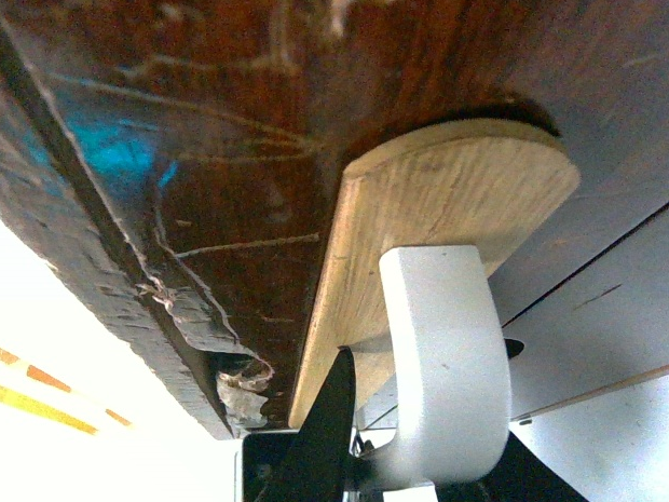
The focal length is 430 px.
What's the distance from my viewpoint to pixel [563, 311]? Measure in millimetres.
108
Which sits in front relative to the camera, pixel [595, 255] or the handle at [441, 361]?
handle at [441, 361]
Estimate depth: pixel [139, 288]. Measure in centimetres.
7.7
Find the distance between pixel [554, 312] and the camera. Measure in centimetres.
10.8
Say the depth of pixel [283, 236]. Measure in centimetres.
6.3
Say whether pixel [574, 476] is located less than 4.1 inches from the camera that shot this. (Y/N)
N
